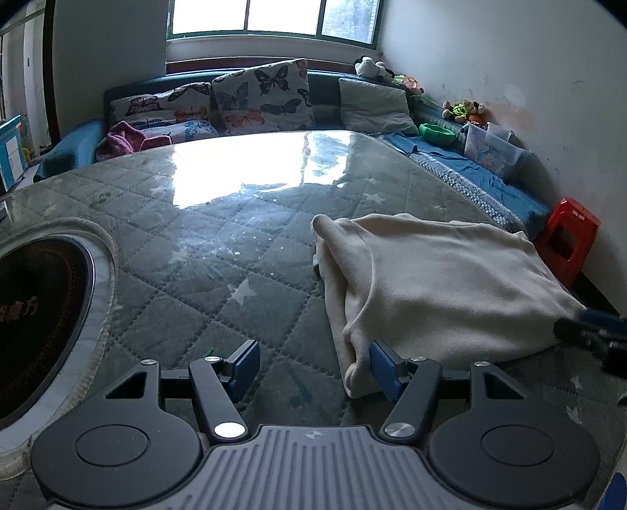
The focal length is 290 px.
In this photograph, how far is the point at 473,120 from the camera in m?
1.64

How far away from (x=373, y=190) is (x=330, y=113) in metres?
1.73

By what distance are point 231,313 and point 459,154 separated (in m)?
1.98

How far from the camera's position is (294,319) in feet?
0.64

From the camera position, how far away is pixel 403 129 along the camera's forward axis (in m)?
1.79

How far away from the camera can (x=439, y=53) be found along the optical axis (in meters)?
1.71

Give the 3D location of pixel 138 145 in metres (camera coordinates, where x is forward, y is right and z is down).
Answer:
(1.079, -0.826, -0.605)

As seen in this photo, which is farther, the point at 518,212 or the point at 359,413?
the point at 518,212

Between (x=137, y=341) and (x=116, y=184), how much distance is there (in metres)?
0.28

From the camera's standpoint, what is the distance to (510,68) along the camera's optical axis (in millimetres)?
1259

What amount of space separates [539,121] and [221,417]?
212.9cm

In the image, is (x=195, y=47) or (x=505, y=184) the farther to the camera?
(x=195, y=47)

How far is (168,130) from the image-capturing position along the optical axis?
122.4cm

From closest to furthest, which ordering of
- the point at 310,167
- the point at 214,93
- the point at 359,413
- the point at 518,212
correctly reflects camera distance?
the point at 359,413, the point at 310,167, the point at 518,212, the point at 214,93

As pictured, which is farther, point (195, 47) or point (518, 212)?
point (195, 47)

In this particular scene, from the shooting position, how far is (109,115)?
115.0 centimetres

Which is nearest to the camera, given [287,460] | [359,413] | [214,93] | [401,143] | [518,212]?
[287,460]

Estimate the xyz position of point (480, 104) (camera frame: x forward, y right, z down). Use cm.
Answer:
(158.0, 117.2, -122.1)

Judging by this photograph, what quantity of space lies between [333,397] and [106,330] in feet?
0.53

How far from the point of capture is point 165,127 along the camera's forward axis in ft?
4.04

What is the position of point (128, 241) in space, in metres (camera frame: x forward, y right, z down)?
(0.240, -0.183, -0.033)

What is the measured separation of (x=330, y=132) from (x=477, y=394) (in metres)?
0.58

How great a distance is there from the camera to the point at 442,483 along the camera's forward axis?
4.2 centimetres
